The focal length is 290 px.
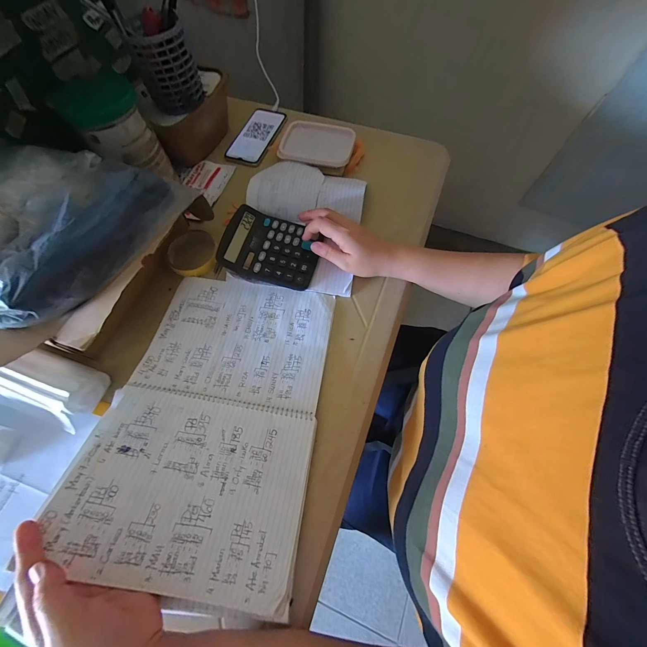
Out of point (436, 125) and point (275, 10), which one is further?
point (436, 125)

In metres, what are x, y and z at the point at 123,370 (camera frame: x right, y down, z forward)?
(-0.282, 0.066, 0.411)

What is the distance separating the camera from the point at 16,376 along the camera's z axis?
0.349 meters

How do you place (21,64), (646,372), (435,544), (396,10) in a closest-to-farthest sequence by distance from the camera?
(646,372)
(435,544)
(21,64)
(396,10)

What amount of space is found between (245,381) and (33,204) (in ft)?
1.041

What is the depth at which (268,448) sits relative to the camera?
344mm

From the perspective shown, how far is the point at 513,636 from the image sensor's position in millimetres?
163

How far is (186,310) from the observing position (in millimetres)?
439

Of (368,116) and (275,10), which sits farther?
(368,116)

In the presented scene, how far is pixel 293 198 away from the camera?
487 mm

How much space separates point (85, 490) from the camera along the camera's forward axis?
0.988 ft

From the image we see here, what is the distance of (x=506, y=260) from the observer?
0.411 metres

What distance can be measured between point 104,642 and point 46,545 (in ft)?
0.351

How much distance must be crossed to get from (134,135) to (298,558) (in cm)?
59.4

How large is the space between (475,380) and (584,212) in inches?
51.10

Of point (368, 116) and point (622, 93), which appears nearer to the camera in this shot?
point (622, 93)

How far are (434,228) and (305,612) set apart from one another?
1.429 m

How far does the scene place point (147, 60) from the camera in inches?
16.88

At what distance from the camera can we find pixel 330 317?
0.431m

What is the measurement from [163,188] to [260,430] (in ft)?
1.177

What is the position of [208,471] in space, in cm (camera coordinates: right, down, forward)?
(-13.0, 16.8, 33.1)

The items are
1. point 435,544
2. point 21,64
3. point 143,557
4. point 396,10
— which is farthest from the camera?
point 396,10

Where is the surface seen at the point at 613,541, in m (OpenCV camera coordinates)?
(0.142, 0.107, 0.143)
